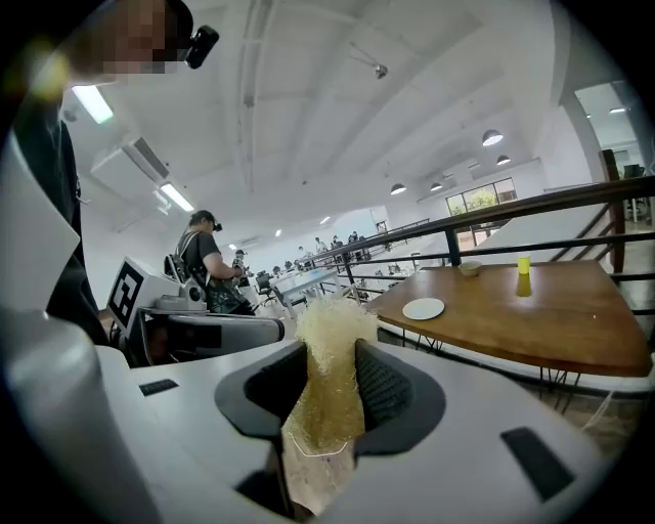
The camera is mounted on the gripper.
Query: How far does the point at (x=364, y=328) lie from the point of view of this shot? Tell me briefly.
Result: 0.10 m, roughly.
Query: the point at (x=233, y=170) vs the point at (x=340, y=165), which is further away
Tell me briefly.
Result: Farther: the point at (x=340, y=165)
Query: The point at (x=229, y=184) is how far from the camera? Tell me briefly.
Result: Approximately 3.21 m.
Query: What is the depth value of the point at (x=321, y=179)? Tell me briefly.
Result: Approximately 4.40 m.
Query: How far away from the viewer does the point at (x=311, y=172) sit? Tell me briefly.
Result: Close to 4.05 m.
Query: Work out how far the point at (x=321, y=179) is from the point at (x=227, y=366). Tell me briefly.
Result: Around 5.07 m, point to point.
